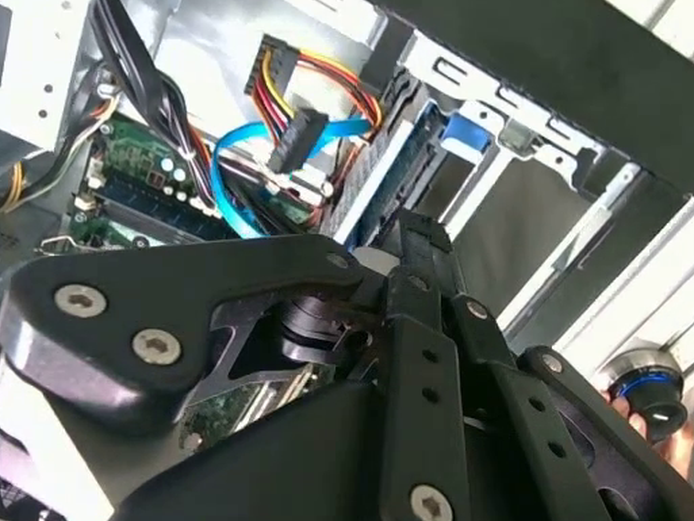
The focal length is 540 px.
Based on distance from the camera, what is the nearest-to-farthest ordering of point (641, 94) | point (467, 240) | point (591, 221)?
point (641, 94) → point (591, 221) → point (467, 240)

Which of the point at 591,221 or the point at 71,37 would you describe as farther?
the point at 591,221

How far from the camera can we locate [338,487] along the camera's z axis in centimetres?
6.7

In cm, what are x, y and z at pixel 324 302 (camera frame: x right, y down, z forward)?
(-0.4, 0.8, 10.6)

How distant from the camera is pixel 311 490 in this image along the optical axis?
2.58 inches

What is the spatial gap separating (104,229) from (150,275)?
34.2cm

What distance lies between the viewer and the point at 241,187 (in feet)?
1.04

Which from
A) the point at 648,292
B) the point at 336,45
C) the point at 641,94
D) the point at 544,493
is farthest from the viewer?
the point at 648,292

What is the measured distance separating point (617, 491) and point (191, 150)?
26.4 centimetres

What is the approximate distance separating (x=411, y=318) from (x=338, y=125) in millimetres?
171

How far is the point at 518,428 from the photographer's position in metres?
0.08

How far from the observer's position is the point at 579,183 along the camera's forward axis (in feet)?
0.66

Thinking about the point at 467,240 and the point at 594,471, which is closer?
the point at 594,471

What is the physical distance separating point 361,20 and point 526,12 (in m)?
0.05

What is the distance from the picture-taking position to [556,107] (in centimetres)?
18.0

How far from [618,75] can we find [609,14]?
0.065 ft

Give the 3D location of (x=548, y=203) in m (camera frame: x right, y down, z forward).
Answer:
(0.105, -0.030, 0.275)

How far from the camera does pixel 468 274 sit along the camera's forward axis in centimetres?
34.2

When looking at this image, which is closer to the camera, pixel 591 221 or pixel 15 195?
pixel 591 221

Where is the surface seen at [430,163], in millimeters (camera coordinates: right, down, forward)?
(33, -39, 213)

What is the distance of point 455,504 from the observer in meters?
0.06

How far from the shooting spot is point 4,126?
0.20 meters

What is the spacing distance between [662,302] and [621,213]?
28.2cm
